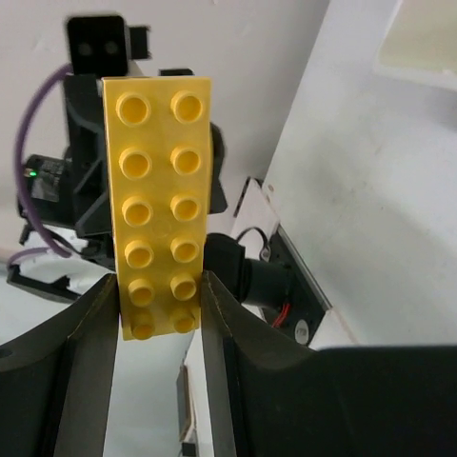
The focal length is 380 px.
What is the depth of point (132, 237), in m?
0.127
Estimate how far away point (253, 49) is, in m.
0.641
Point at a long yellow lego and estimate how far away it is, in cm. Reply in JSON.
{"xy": [156, 116], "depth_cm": 11.2}
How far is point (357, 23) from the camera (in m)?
0.464
